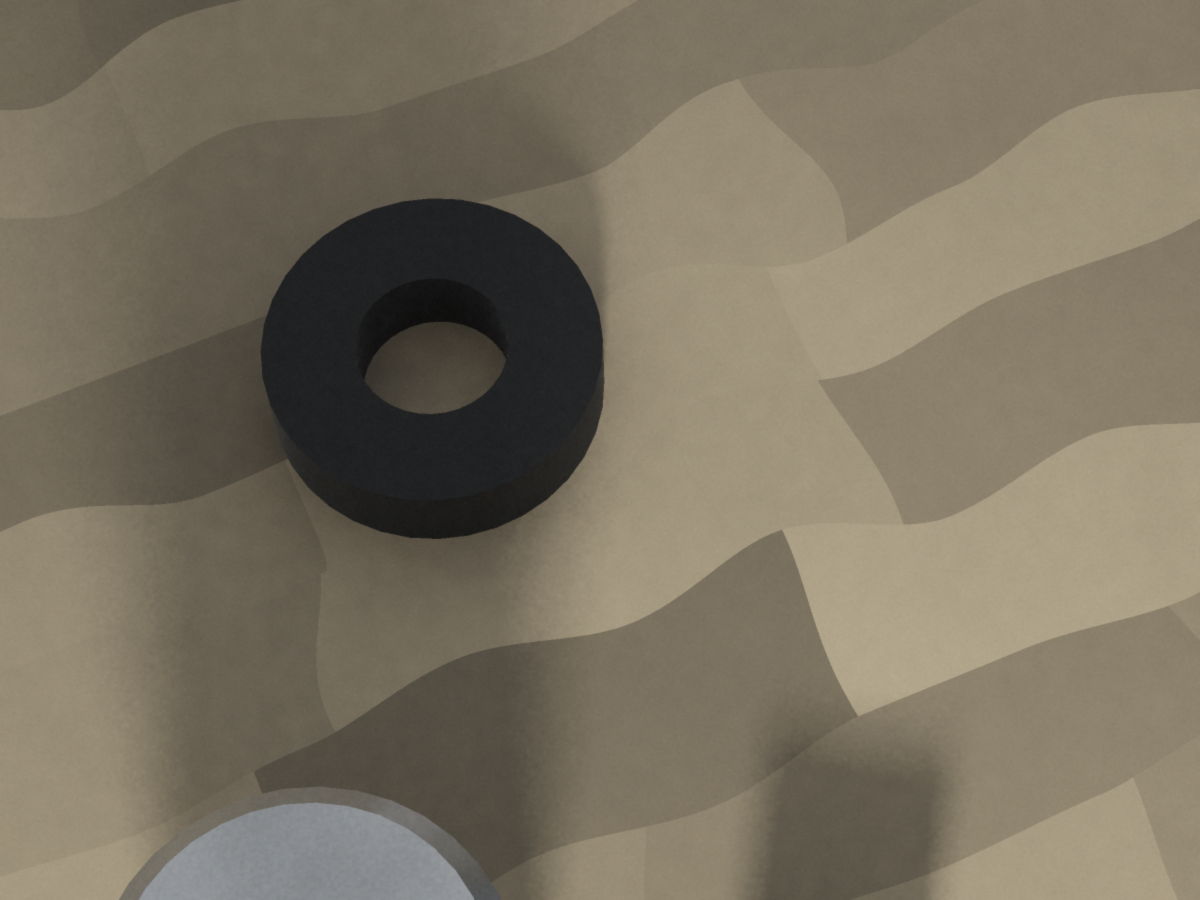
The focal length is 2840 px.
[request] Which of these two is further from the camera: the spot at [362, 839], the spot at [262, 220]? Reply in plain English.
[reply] The spot at [262, 220] is farther.
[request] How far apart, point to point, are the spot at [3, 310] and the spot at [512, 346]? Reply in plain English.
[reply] Estimated: 0.115 metres.
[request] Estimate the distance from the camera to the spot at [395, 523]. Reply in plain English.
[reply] About 0.588 metres from the camera.
